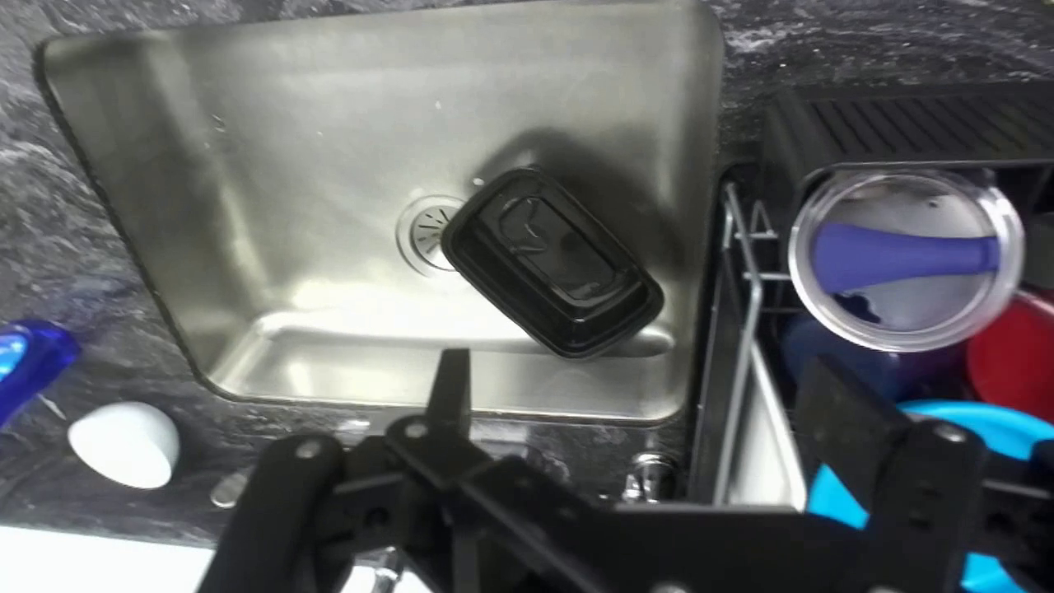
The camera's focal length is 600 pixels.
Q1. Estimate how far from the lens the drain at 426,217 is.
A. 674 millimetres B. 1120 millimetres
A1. A

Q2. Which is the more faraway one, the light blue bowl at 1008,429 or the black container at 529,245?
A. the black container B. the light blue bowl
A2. A

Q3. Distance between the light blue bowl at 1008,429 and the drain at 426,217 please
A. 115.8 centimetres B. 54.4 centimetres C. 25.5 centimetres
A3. B

